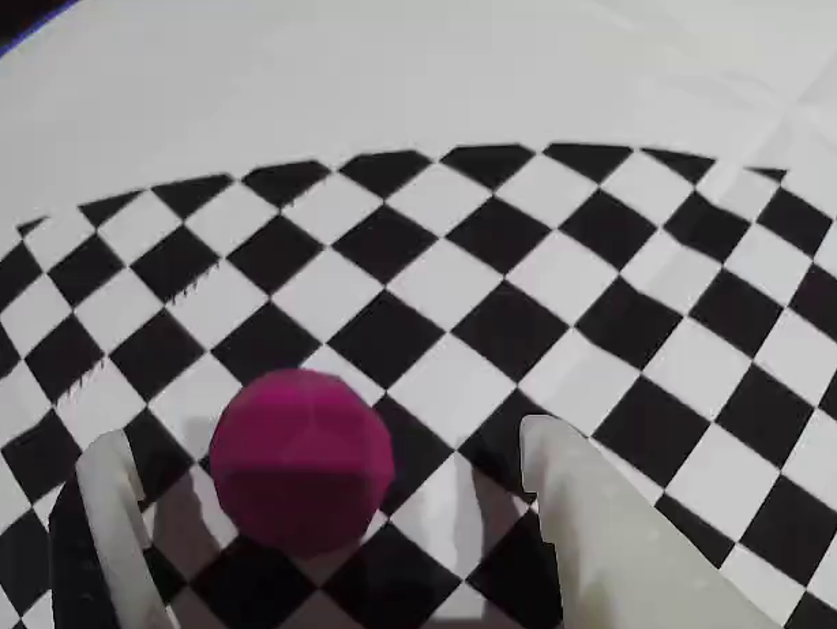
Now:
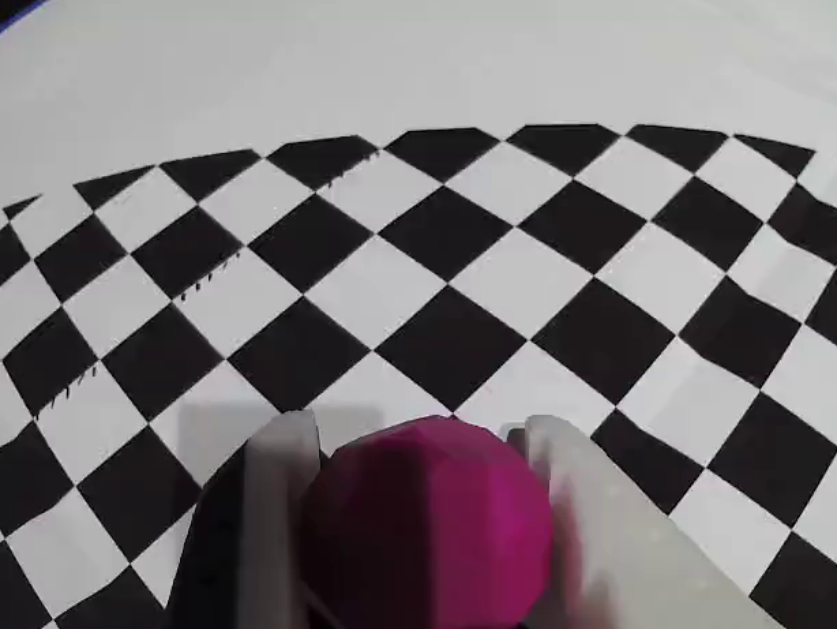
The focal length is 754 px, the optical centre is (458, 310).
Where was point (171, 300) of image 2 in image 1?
[163, 305]
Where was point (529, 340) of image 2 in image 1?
[448, 332]
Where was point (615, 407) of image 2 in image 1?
[516, 386]
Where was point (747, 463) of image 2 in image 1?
[627, 434]
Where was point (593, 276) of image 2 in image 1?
[503, 278]
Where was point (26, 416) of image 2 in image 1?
[47, 404]
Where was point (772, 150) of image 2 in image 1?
[674, 161]
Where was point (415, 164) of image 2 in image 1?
[363, 184]
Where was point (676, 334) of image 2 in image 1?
[571, 326]
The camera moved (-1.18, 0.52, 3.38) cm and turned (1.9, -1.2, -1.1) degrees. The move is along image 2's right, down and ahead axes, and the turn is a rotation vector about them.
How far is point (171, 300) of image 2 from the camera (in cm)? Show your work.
In image 1: (163, 305)
Lens distortion: too large to triangulate
Depth by eye: about 14.5 cm
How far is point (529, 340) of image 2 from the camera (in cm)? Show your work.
In image 1: (448, 332)
Lens distortion: small
With the camera's turn undone = (448, 332) rotated by (-1.9, 1.2, 1.1) degrees = (463, 357)
Parallax in x = 463 - 529 = -66 px
Pixels from centre = 463 - 458 = 5 px
Depth = (focal length * move right - pixels from centre * move ahead) / parallax = (754 * (-1.18) - 5 * 3.38) / (-66) = (-889.72 - 16.9) / (-66) = -906.62 / (-66) = 13.7 cm
